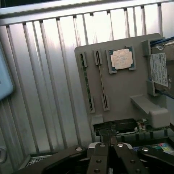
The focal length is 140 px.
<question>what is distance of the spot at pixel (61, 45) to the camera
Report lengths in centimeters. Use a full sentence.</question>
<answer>The depth of the spot at pixel (61, 45) is 35.4 cm.</answer>
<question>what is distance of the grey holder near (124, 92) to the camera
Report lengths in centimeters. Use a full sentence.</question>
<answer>The depth of the grey holder near (124, 92) is 35.0 cm.</answer>
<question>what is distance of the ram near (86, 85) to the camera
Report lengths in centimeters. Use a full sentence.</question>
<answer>The depth of the ram near (86, 85) is 33.3 cm.</answer>
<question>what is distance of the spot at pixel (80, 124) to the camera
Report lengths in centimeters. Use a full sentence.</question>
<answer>The depth of the spot at pixel (80, 124) is 38.3 cm.</answer>
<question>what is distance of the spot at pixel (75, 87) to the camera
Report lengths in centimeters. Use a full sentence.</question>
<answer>The depth of the spot at pixel (75, 87) is 36.6 cm.</answer>
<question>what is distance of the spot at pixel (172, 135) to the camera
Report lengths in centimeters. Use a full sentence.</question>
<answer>The depth of the spot at pixel (172, 135) is 36.3 cm.</answer>
